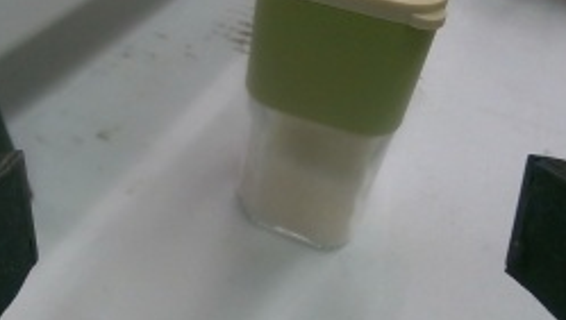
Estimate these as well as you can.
**Question:** What is the depth value of the container near <344, 78>? [mm] No need to be exact. Tell me briefly.
**Answer:** 166 mm or so.

**Question:** Between the spot at <489, 255> and the spot at <528, 114>, how much farther out is the latter? [mm] No need to be exact. Tell me briefly.
**Answer:** 80 mm.

**Question:** How far apart are the spot at <473, 14> and the container near <344, 78> in real space, point to point? [mm] No need to be exact. Tell me briefly.
**Answer:** Around 290 mm.

**Question:** So is the spot at <448, 314> further from the camera than 550 mm, would you say?
**Answer:** no

**Question:** Farther one, the spot at <139, 184> or the spot at <101, 57>? Tell me briefly.
**Answer:** the spot at <101, 57>

**Question:** Is the distance from the camera to the spot at <473, 14> greater than the distance to the spot at <435, 280>?
**Answer:** yes

